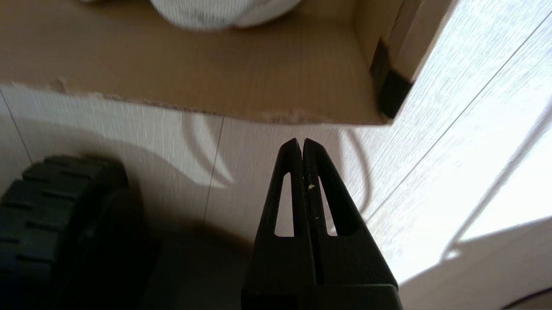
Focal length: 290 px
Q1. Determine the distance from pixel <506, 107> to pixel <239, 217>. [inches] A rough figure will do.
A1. About 12 in.

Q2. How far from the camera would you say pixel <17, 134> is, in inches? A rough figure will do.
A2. About 12 in.

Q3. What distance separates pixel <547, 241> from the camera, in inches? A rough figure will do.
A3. About 15 in.

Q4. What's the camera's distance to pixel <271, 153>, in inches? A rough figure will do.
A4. About 12 in.

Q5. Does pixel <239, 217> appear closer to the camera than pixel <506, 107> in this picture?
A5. No.

